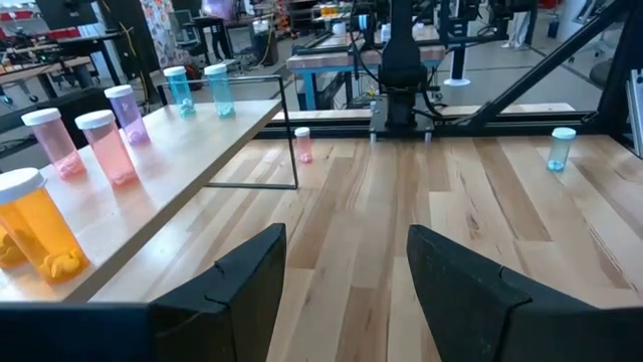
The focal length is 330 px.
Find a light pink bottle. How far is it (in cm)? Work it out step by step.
Location: (302, 132)
Edges: (302, 127), (305, 162)
Span in the image = sqrt((305 - 302)^2 + (162 - 127)^2) = 35 px
Real span: about 6.5 cm
Distance from the camera = focal length * real span / span in the image = 330 * 6.5 / 35 = 61.3 cm
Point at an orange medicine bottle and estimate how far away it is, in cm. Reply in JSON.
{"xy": [32, 220], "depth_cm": 17.1}
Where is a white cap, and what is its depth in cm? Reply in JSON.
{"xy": [23, 180], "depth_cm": 16.5}
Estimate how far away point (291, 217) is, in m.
0.468
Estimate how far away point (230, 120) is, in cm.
41.1
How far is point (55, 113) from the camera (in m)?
0.288
